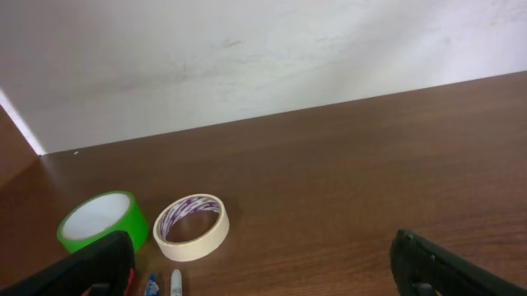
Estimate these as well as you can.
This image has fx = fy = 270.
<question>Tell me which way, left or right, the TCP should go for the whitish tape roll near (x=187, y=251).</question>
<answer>left</answer>
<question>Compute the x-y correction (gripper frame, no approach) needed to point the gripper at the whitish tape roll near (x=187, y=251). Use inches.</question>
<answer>3.4 in left, 6.4 in down</answer>
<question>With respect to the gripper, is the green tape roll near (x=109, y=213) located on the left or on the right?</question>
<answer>left</answer>
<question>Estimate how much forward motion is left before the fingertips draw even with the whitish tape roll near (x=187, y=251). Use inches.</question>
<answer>~5.7 in</answer>
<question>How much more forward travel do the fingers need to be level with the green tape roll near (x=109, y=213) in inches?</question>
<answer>~8.4 in</answer>
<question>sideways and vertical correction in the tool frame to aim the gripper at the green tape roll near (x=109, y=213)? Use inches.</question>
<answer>8.3 in left, 6.5 in down</answer>
